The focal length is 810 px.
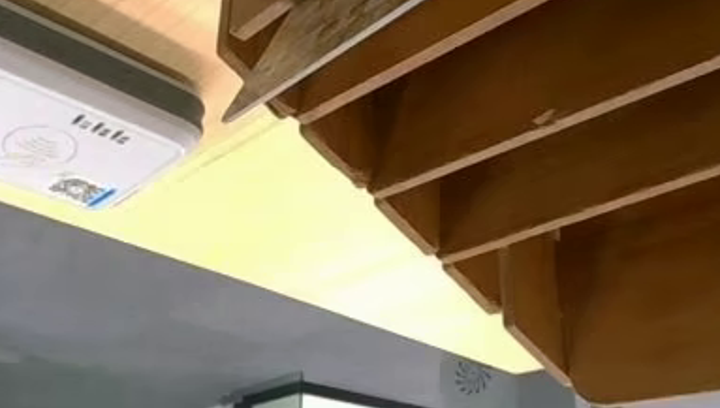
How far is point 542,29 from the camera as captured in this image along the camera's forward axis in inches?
6.83

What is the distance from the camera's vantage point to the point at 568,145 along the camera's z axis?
184mm

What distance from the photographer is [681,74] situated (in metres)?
0.146

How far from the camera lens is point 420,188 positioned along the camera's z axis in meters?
0.201
